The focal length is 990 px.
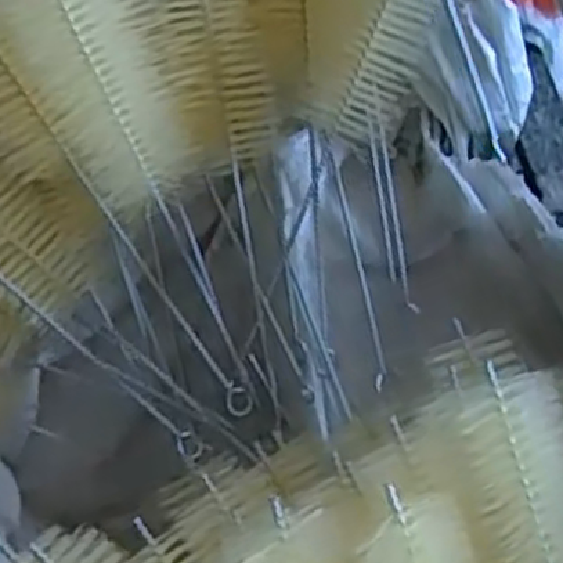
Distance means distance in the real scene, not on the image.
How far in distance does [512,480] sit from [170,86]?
0.193m

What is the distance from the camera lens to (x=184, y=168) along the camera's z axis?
381mm

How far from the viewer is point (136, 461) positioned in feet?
1.566

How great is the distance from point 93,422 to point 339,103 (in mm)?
192

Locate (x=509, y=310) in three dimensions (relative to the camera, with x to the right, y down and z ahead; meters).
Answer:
(0.096, 0.012, 0.418)

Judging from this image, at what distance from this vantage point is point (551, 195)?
1.427ft

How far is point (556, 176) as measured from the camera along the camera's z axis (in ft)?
1.431

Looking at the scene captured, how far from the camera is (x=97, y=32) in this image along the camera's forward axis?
0.352 metres

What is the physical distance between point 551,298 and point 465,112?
90 mm

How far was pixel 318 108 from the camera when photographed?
1.307 ft

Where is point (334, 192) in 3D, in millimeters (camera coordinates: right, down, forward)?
(24, -40, 443)

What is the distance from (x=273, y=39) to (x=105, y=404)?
0.624ft

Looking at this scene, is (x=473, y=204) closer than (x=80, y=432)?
Yes

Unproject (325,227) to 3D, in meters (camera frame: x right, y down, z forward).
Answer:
(0.020, -0.024, 0.440)

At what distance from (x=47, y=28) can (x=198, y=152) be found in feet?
0.260

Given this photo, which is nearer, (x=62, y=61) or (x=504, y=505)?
(x=504, y=505)

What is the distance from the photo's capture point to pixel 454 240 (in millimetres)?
425

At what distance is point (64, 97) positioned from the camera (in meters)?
0.347

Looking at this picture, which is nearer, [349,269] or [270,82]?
[270,82]

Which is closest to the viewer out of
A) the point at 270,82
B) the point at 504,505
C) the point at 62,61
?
the point at 504,505

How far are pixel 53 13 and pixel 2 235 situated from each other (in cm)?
9.9

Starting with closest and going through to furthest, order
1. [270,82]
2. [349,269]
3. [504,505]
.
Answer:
[504,505] → [270,82] → [349,269]

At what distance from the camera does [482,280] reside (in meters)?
0.422
